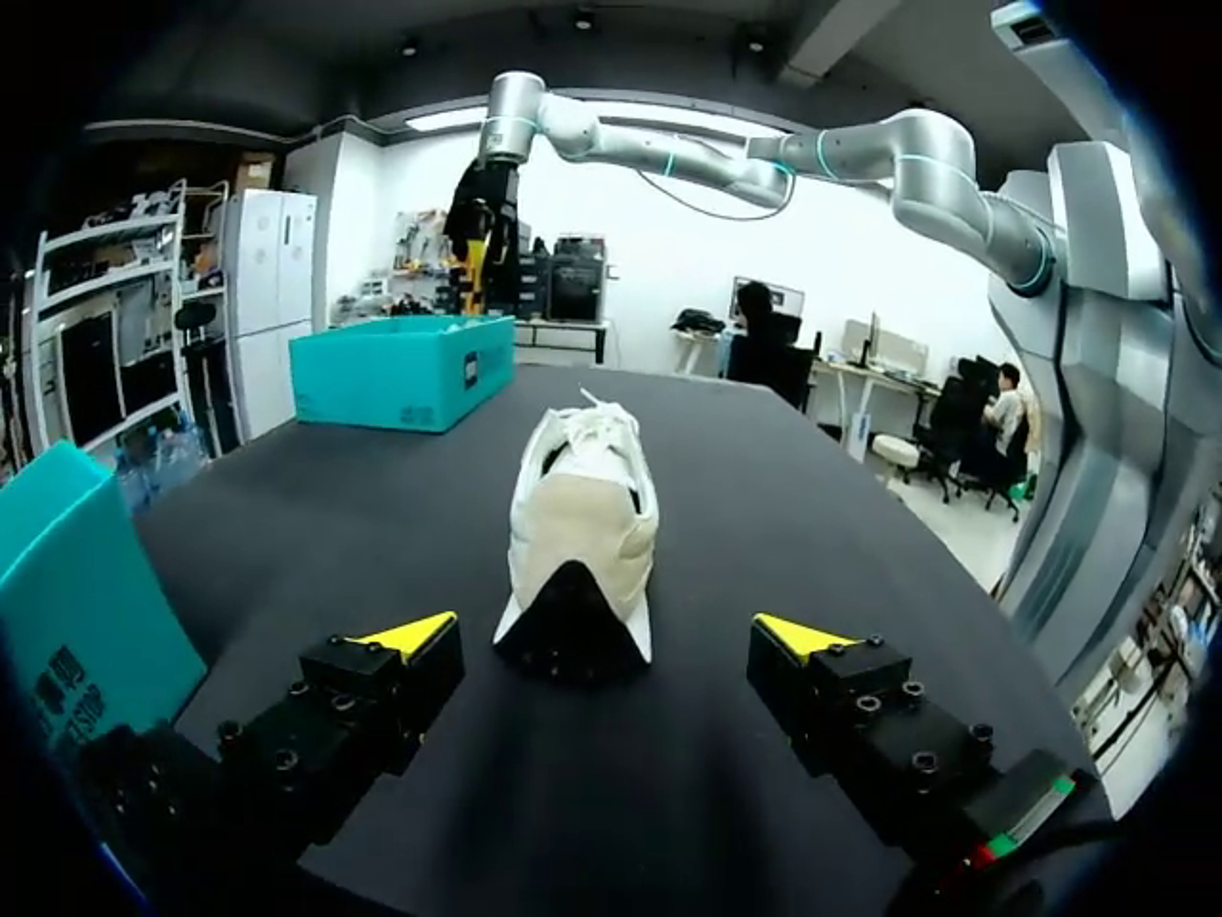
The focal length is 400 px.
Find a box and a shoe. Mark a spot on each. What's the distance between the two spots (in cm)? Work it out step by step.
Box: at (413, 371), depth ≈ 48.8 cm
Shoe: at (583, 514), depth ≈ 18.4 cm
Difference across the image ≈ 29.3 cm
Depth difference = 48.8 − 18.4 = 30.4 cm
Total distance = √(difference across the image² + depth difference²) = √(29.3² + 30.4²) = 42.2 cm
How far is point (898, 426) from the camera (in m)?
3.05
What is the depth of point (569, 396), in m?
0.76
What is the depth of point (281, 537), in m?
0.27
